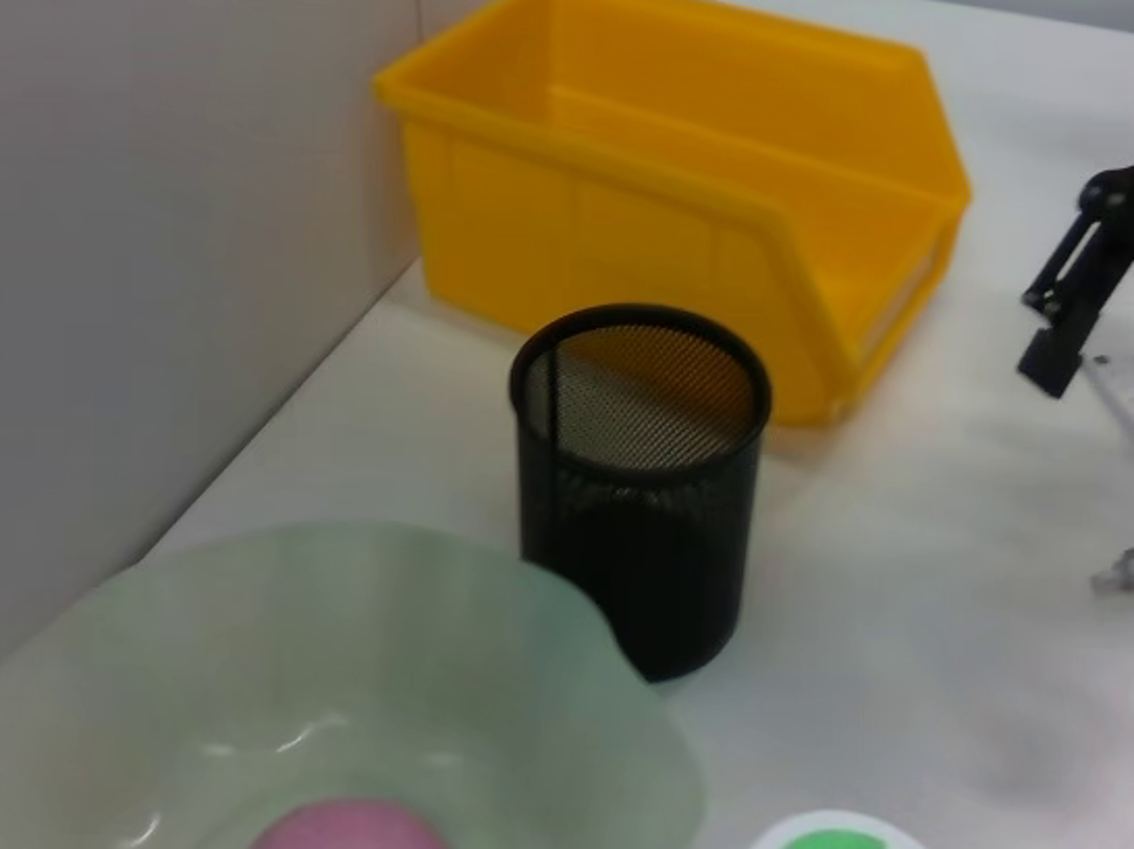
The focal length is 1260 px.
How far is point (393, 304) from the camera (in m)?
0.60
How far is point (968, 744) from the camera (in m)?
0.42
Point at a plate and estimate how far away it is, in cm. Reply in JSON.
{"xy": [385, 646], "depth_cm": 41.5}
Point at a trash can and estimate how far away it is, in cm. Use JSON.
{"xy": [655, 189], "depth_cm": 47.3}
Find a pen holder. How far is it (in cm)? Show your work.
Location: (640, 480)
Endpoints: (520, 494), (752, 494)
Apparent size = 752 - 520 = 232 px
Real size: about 7.4 cm
Depth = focal length * real size / apparent size = 1260 * 7.4 / 232 = 40.2 cm
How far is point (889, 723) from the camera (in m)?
0.42
